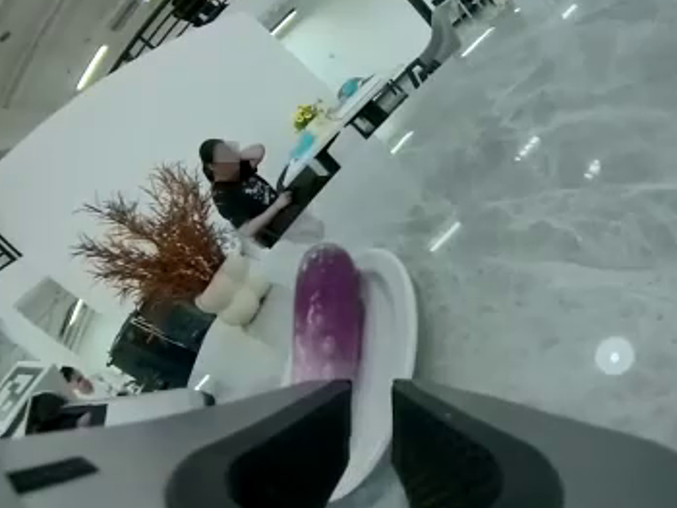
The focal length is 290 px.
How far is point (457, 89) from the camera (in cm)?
38.9
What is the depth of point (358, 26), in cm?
477.1
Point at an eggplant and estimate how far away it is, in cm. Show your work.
Location: (325, 315)
Edges: (294, 312), (364, 312)
Size in the image = 364 − 294 = 70 px
True size ≈ 4.6 cm
Depth = focal length × true size ÷ size in the image = 290 × 4.6 ÷ 70 = 19.1 cm
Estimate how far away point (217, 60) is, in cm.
240.4
